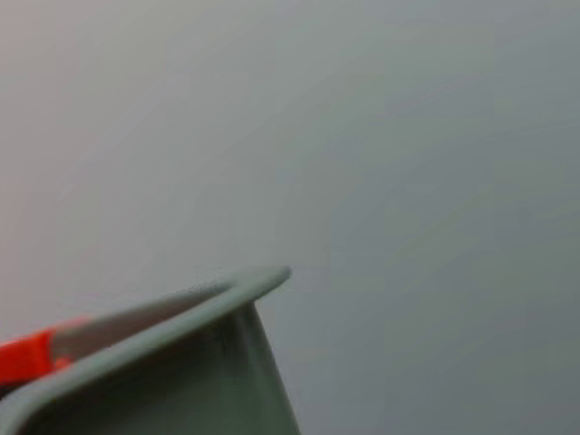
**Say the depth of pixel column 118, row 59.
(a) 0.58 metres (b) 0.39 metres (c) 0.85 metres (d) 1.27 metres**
(b)

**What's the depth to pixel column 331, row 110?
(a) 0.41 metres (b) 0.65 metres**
(a)

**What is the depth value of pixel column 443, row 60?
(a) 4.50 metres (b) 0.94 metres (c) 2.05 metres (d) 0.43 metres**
(d)

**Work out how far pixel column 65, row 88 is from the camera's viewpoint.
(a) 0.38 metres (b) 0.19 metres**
(a)

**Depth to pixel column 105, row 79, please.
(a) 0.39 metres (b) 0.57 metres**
(a)

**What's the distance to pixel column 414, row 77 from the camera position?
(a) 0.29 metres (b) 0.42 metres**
(b)

